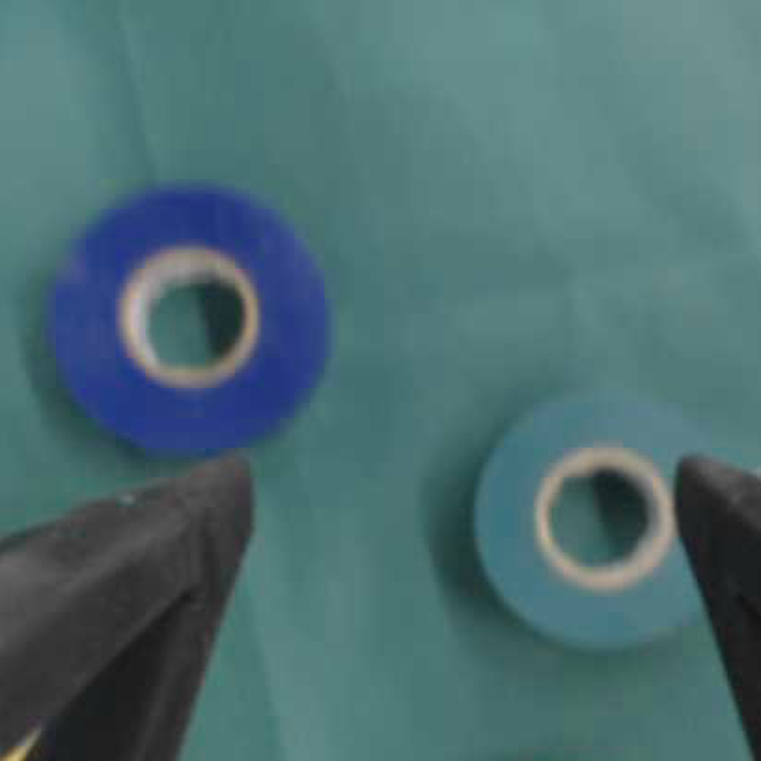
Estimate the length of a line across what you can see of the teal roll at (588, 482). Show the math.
True size ≈ 7.3 cm
Edge pixels: (583, 647), (592, 392)
Size in pixels = √((592 - 583)² + (647 - 392)²) = 255 px
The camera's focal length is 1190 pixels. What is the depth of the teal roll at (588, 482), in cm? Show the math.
Depth = focal length · true size / size in pixels = 1190 · 7.3 / 255 = 34.1 cm
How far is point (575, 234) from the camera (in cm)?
35.3
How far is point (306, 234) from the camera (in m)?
0.350
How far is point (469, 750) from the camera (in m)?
0.339
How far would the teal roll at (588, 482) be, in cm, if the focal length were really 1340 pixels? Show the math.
Depth = focal length · true size / size in pixels = 1340 · 7.3 / 255 = 38.4 cm
